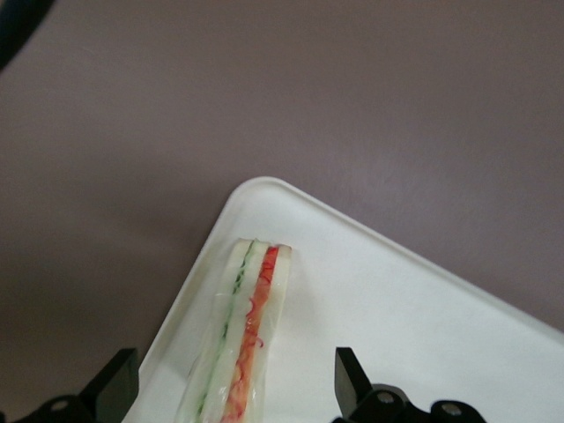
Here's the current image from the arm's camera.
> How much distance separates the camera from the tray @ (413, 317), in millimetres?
Depth: 294 mm.
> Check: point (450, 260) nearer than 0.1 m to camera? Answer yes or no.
no
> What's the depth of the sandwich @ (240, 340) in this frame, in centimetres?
26.0 cm.
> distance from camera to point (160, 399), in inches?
Depth: 11.9 in.
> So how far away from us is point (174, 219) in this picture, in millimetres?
298 mm.
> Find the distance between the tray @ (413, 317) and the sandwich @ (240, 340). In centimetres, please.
Approximately 15.0 cm.
